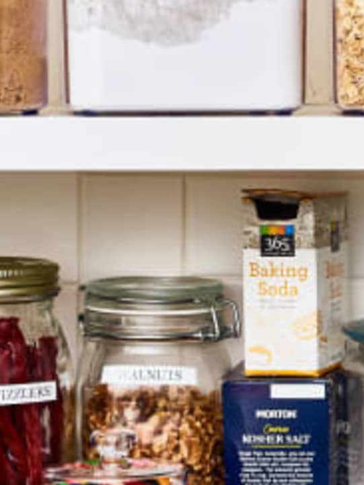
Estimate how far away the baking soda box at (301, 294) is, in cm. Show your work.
Edge pixels: (294, 191), (295, 376)
Real span ≈ 15.4 cm
Span in pixels = √((295 - 294)² + (376 - 191)²) = 185 px
Focal length ≈ 1600 px
Distance = focal length · real span / span in pixels = 1600 · 15.4 / 185 = 133.2 cm
